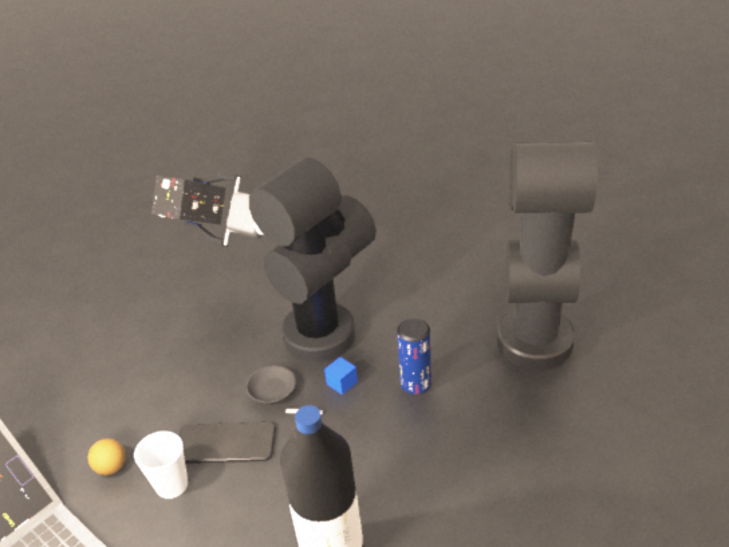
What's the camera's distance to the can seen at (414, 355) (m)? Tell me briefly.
Looks like 1.29 meters.
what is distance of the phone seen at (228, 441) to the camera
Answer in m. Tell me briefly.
Close to 1.30 meters.
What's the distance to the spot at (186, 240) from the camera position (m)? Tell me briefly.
Estimated at 1.75 meters.
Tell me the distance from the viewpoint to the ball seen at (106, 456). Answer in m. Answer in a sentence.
I'd estimate 1.24 meters.
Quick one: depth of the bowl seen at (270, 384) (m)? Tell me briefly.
1.40 meters.
